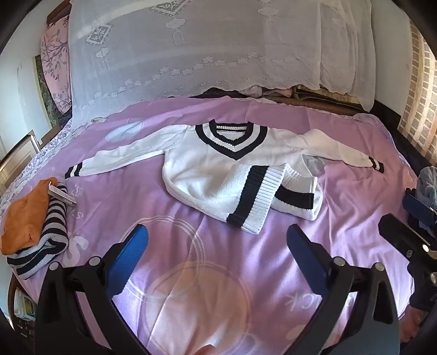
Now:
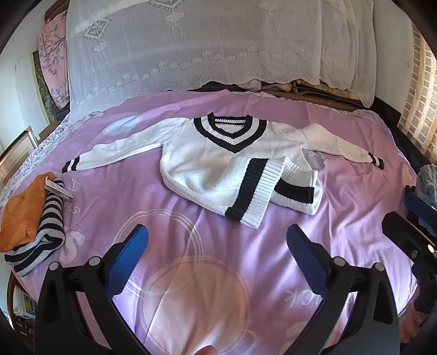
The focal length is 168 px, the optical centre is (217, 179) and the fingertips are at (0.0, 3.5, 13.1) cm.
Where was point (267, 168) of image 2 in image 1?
[268, 175]
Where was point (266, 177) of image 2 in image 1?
[267, 184]
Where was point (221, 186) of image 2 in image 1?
[223, 193]
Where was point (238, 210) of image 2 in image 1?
[240, 217]
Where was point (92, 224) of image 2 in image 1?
[96, 229]
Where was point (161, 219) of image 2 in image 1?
[163, 226]
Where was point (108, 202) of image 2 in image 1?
[111, 208]
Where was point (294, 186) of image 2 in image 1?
[294, 193]
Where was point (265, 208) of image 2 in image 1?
[266, 214]
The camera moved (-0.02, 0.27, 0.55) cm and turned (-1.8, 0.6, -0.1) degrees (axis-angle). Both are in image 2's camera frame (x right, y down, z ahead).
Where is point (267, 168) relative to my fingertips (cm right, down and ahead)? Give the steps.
In image 1: (268, 175)
Lens distortion: small
Corrected for the turn = (268, 175) rotated by (1.8, -0.6, 0.1) degrees = (266, 170)
Parallax in y = 170 - 168 = 2 px, too small to triangulate
Estimated depth ≈ 25.4 cm
Right of the camera ≈ 7.9 cm
Down from the camera ≈ -1.8 cm
Offset = (right, down, depth) - fingertips = (7.9, -1.8, 25.4) - (0.0, 3.5, 13.1) = (7.9, -5.3, 12.3) cm
Would closing now pinch that exact spot? no
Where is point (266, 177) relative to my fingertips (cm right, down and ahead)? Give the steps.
In image 1: (267, 184)
Lens distortion: small
Corrected for the turn = (267, 184) rotated by (1.8, -0.6, 0.1) degrees = (265, 179)
Parallax in y = 179 - 177 = 2 px, too small to triangulate
Estimated depth ≈ 25.8 cm
Right of the camera ≈ 7.8 cm
Down from the camera ≈ -0.4 cm
Offset = (right, down, depth) - fingertips = (7.8, -0.4, 25.8) - (0.0, 3.5, 13.1) = (7.8, -3.9, 12.7) cm
Would closing now pinch that exact spot? no
